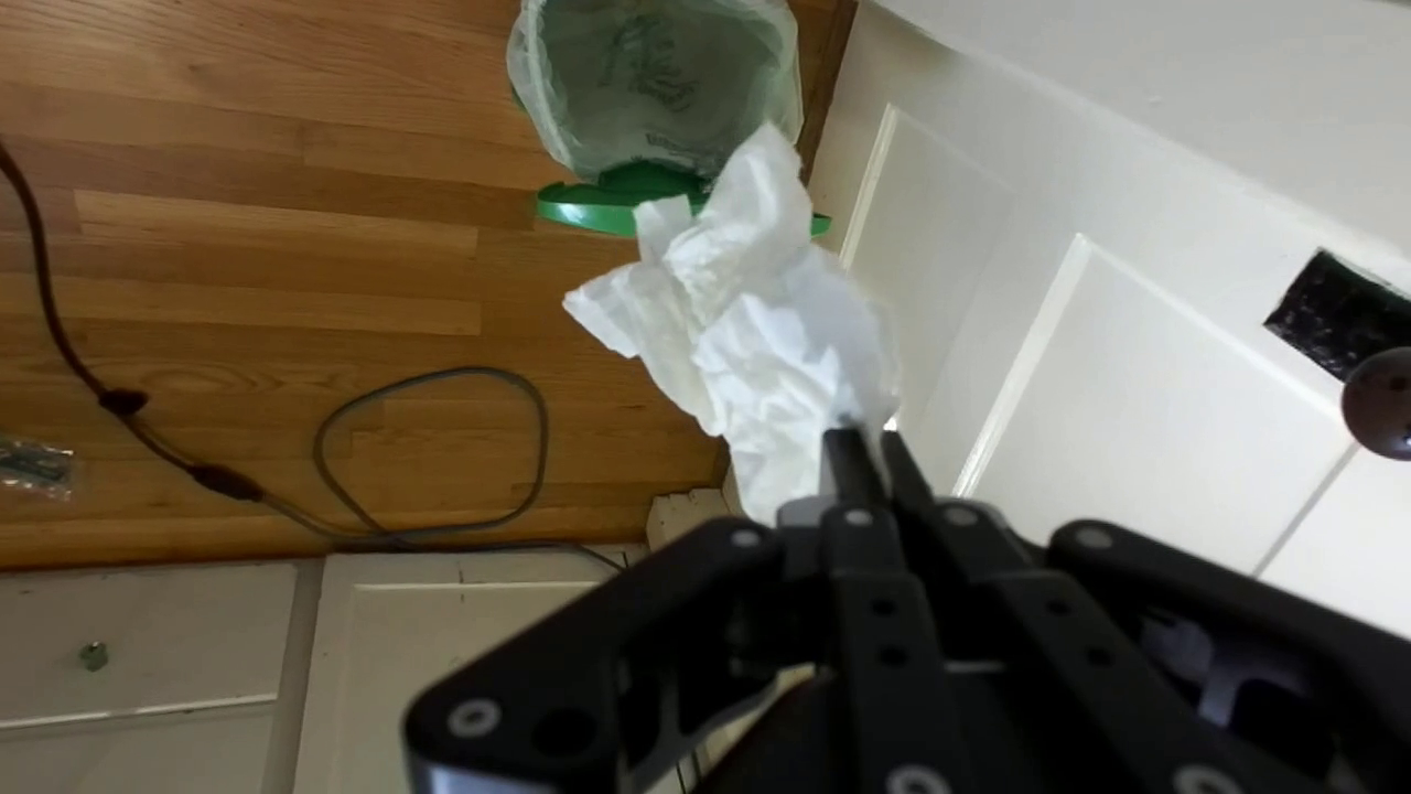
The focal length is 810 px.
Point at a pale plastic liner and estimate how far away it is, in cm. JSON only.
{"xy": [685, 71], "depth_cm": 98.1}
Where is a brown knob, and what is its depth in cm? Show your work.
Pixel: (1382, 404)
Opposite edges: (1376, 354), (1376, 453)
Size in pixels = 453 − 354 = 99 px
Real size ≈ 5.1 cm
Distance from the camera = focal length × real size / size in pixels = 810 × 5.1 / 99 = 41.7 cm
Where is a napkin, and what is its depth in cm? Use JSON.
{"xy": [762, 320], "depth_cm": 17.5}
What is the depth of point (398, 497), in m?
1.31
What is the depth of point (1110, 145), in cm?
63.8
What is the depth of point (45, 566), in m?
1.20
